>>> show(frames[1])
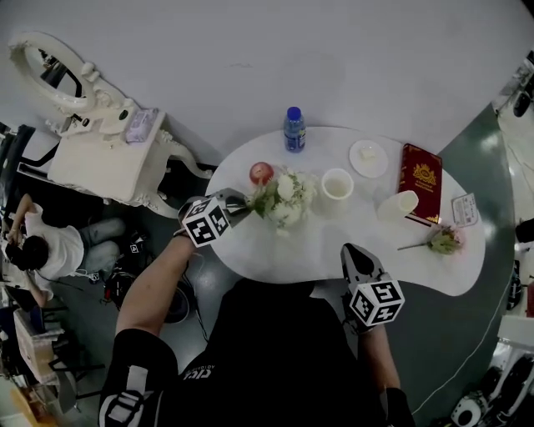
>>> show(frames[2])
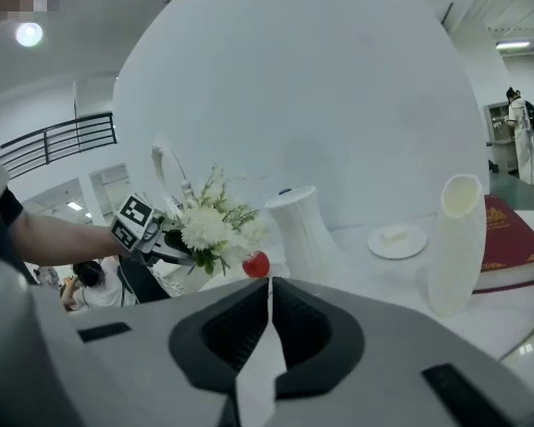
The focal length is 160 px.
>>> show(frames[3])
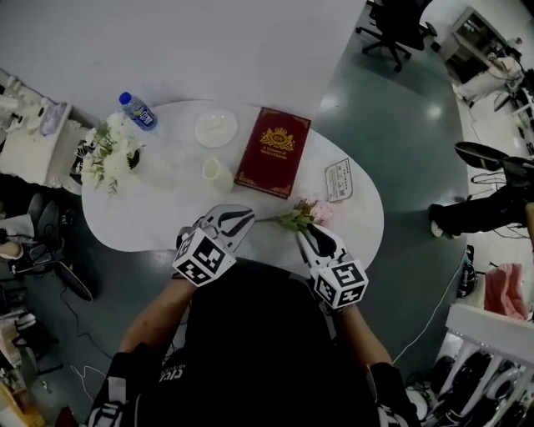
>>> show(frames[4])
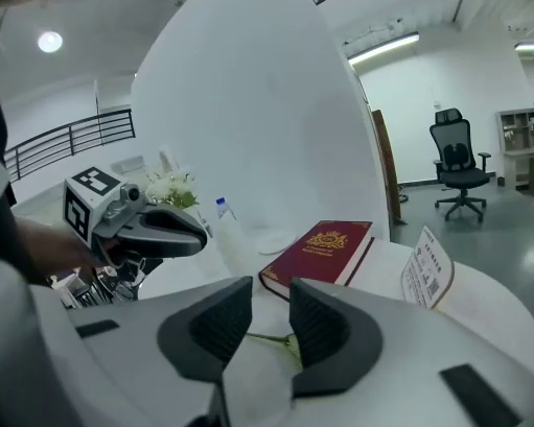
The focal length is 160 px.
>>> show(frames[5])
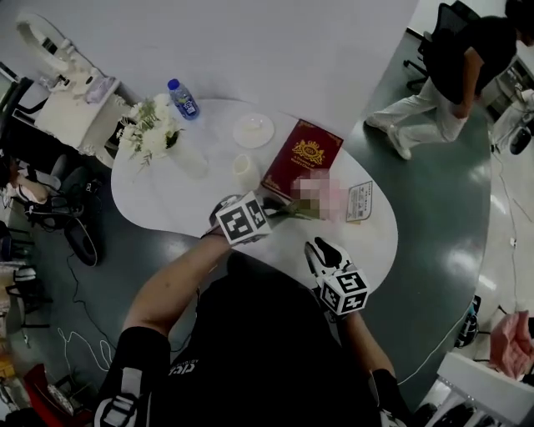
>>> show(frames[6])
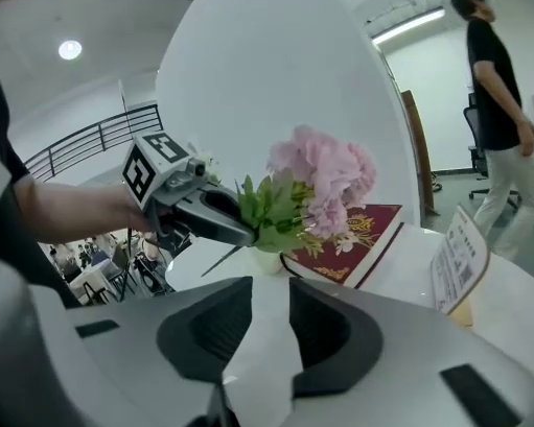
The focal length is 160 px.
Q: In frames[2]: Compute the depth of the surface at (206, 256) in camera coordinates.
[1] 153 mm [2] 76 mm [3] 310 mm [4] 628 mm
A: [3]
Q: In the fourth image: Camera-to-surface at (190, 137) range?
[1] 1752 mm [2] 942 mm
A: [2]
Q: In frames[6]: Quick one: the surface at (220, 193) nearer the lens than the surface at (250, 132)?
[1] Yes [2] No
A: [1]
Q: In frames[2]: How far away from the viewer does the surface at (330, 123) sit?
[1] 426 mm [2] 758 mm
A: [1]
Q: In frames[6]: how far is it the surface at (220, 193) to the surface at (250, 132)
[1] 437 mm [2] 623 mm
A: [2]
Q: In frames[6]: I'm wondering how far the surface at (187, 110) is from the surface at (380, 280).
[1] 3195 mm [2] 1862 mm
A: [2]
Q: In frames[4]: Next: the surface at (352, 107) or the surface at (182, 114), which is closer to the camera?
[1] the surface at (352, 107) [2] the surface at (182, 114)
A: [1]
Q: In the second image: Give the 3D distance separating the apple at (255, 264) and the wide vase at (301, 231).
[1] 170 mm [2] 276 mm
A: [2]
